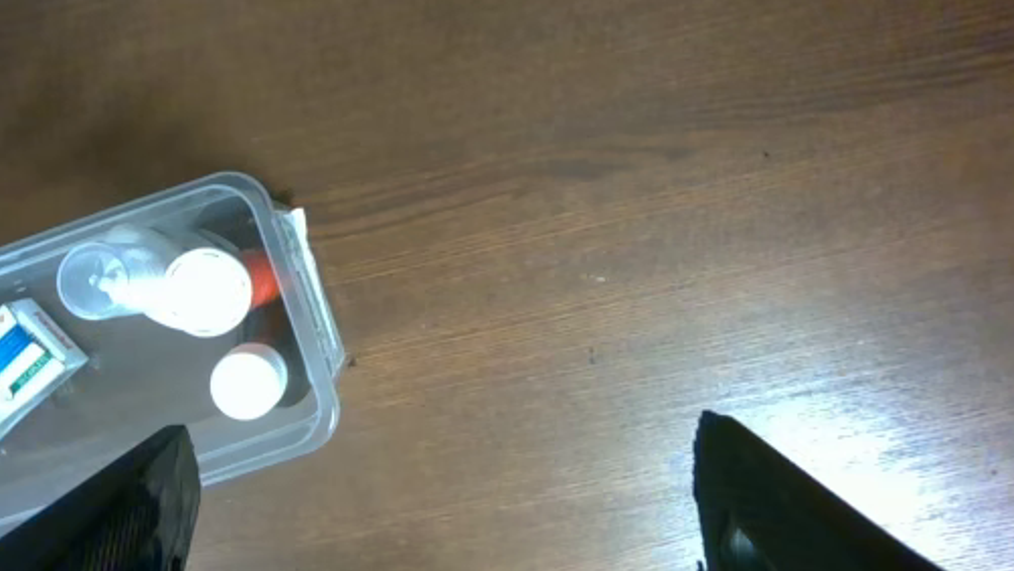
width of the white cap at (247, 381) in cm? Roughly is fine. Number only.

3

